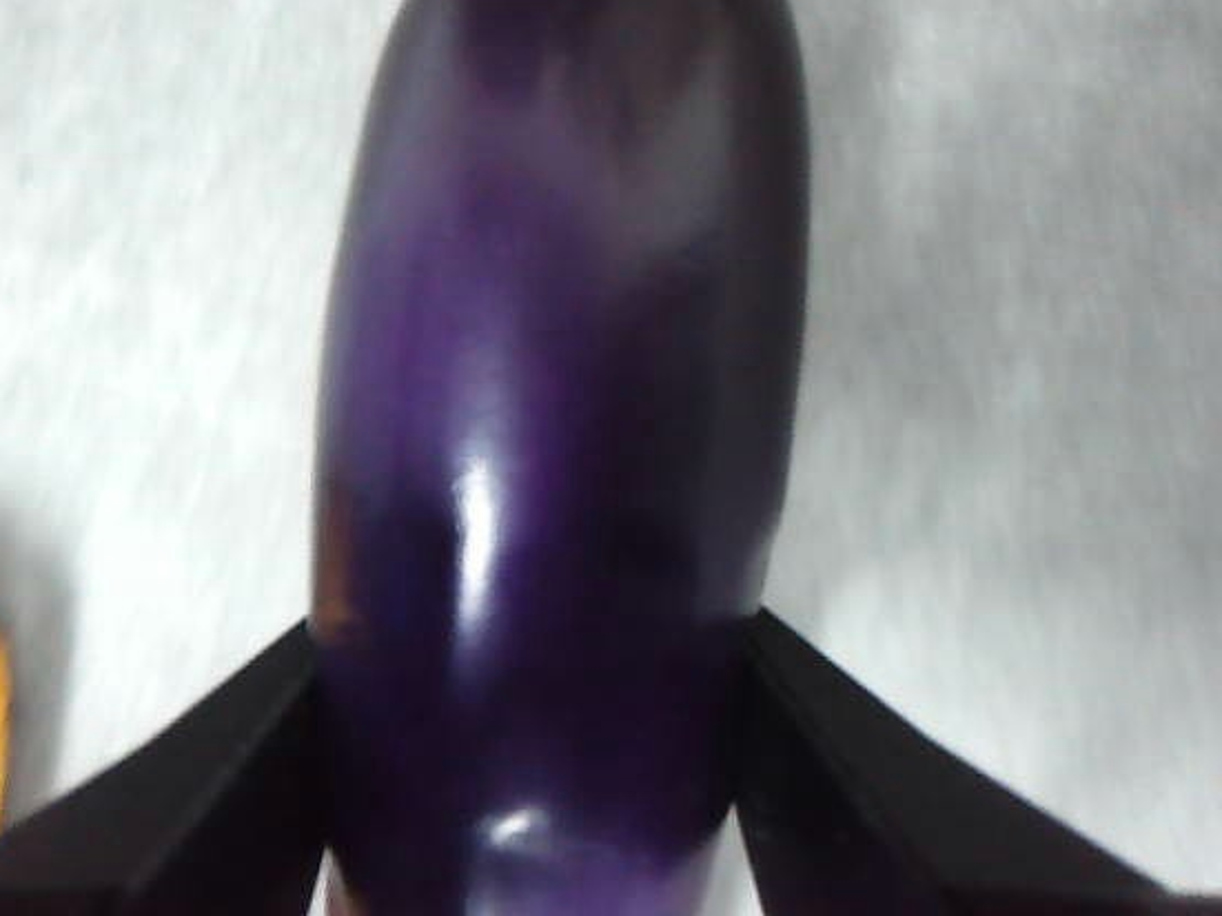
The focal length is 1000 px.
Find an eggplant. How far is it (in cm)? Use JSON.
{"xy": [559, 373], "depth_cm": 7.8}
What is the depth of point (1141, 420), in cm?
12.8
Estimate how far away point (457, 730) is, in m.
0.080
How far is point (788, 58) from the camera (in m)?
0.097
